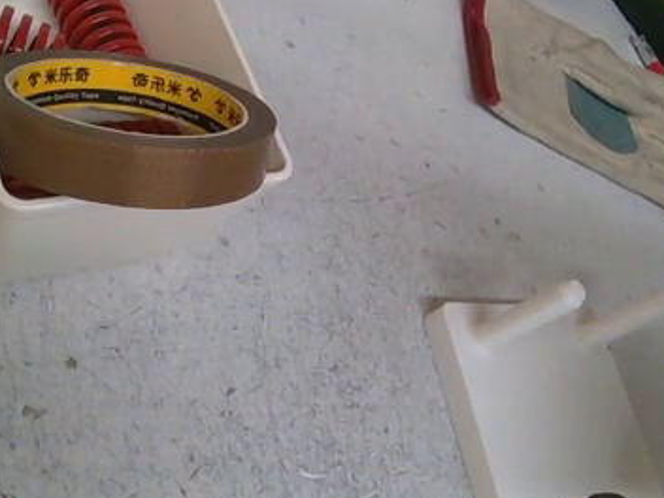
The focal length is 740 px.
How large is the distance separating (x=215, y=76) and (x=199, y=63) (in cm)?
2.0

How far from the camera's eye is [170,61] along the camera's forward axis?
0.312m

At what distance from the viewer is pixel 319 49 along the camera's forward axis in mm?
426

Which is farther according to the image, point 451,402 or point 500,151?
point 500,151

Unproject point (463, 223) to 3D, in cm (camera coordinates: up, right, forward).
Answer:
(1.4, 7.4, 42.5)

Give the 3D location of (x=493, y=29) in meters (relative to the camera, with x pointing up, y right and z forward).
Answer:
(0.151, 0.111, 0.523)

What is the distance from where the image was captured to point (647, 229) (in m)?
0.536

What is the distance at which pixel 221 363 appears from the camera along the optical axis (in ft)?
0.979

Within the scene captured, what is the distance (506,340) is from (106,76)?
218 millimetres

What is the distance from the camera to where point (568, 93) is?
0.543 meters

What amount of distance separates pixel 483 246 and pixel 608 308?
0.328 feet

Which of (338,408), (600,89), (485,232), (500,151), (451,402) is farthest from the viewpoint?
(600,89)

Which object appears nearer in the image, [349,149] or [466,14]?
[349,149]

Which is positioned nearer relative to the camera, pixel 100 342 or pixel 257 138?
pixel 257 138

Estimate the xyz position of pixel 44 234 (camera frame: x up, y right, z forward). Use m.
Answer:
(0.005, -0.092, 0.228)

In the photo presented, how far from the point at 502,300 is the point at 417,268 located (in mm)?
59

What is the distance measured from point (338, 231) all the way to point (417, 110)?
120 millimetres

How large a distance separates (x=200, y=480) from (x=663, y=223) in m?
0.418

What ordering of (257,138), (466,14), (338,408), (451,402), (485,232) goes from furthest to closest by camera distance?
(466,14), (485,232), (451,402), (338,408), (257,138)

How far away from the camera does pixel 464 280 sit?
40.4cm

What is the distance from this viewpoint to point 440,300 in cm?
38.6

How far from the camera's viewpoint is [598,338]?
40.6 centimetres

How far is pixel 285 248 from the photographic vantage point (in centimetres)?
34.5
